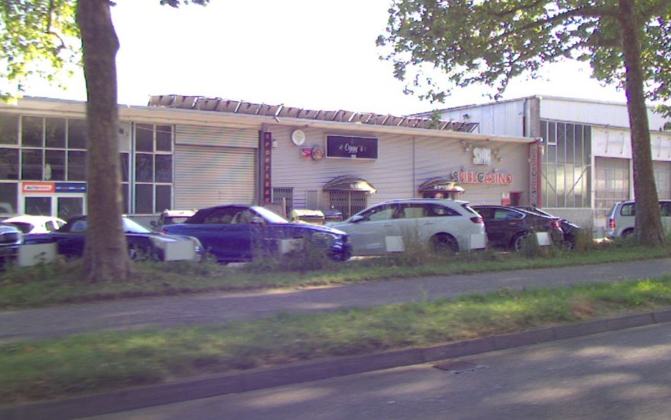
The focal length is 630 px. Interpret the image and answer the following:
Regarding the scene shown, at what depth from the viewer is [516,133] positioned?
3614 cm

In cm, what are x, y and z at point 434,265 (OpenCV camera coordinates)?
(173, 93, 1139)

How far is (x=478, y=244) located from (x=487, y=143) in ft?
72.1

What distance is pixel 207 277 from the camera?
29.6ft

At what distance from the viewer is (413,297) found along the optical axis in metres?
7.67

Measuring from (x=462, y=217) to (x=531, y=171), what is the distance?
2314 cm

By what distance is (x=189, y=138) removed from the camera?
25505 millimetres

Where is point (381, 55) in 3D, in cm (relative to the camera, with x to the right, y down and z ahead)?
(131, -427, 1822)

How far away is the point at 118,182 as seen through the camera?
910 centimetres

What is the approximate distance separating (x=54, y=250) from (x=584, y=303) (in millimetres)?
7462

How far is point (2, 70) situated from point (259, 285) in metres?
10.2

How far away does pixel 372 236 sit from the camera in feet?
49.9

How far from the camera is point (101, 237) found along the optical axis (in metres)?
8.86

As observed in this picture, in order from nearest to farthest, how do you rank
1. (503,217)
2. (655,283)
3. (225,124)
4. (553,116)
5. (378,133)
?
(655,283) → (503,217) → (225,124) → (378,133) → (553,116)

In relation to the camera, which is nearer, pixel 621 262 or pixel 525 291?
pixel 525 291

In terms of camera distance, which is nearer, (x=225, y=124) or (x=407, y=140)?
(x=225, y=124)

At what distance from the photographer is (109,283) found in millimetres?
8108

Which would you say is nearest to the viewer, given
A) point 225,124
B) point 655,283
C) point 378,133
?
point 655,283

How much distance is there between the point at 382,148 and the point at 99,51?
22.9 metres

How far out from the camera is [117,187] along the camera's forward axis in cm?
917

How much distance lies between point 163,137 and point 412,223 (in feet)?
49.4

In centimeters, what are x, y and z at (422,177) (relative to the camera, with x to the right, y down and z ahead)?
(431, -160, 3204)

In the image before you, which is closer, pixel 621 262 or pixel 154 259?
pixel 154 259
